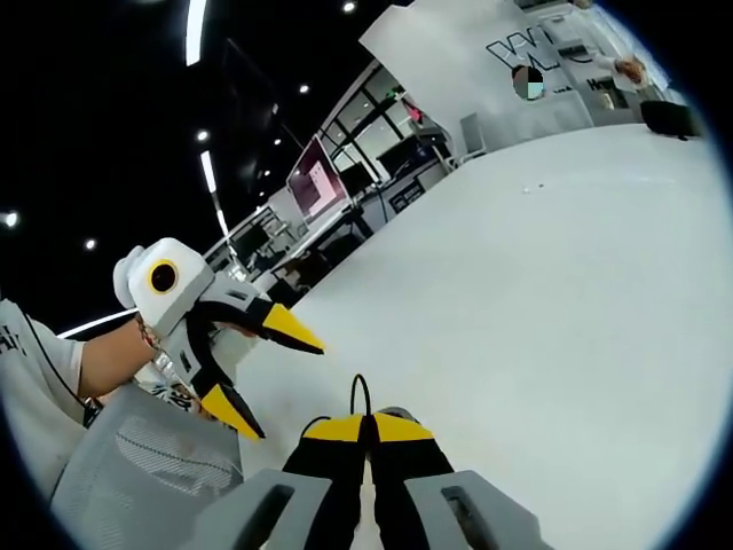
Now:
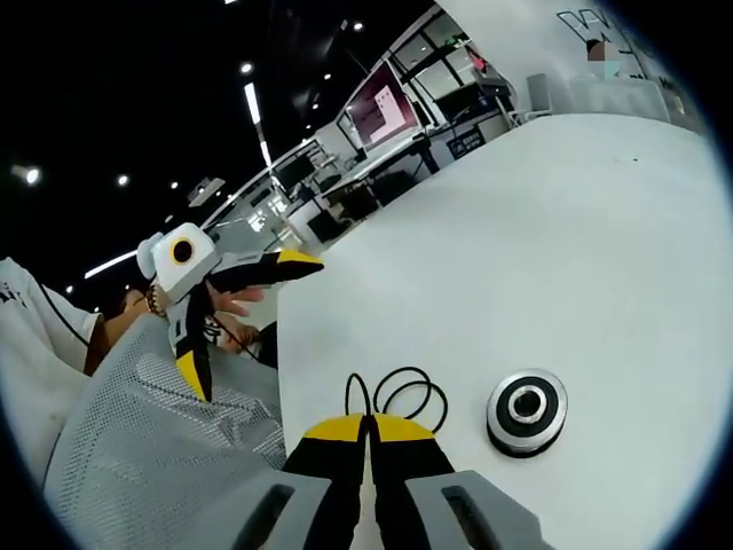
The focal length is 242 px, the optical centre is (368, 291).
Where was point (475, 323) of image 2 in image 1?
[372, 374]
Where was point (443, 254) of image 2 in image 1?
[358, 320]
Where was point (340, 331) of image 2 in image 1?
[282, 392]
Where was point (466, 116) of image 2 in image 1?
[406, 170]
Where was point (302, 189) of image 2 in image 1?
[259, 259]
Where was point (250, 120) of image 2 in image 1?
[206, 189]
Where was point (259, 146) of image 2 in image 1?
[216, 215]
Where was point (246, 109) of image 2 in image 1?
[203, 177]
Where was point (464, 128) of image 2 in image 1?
[404, 183]
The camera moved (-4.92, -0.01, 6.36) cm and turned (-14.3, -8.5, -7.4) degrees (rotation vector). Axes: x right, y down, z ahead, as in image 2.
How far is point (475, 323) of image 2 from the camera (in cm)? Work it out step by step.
Same point in image 1: (372, 374)
Lens distortion: too large to triangulate
Depth ≈ 16.6 cm
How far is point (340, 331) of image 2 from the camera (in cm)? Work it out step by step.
Same point in image 1: (282, 392)
Lens distortion: too large to triangulate
Depth ≈ 25.7 cm
